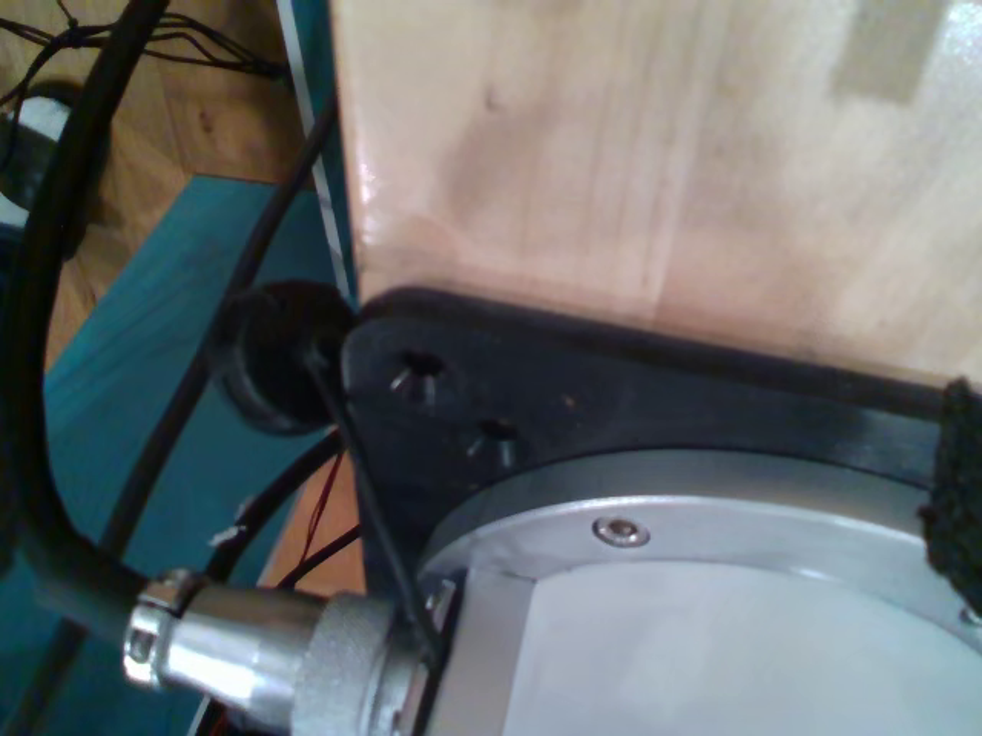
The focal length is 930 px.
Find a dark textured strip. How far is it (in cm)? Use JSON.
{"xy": [959, 491], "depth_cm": 12.5}
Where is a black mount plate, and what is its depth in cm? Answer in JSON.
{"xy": [507, 399], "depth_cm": 13.7}
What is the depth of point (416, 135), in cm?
11.3
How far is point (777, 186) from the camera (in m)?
0.107
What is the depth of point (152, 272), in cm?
104.9
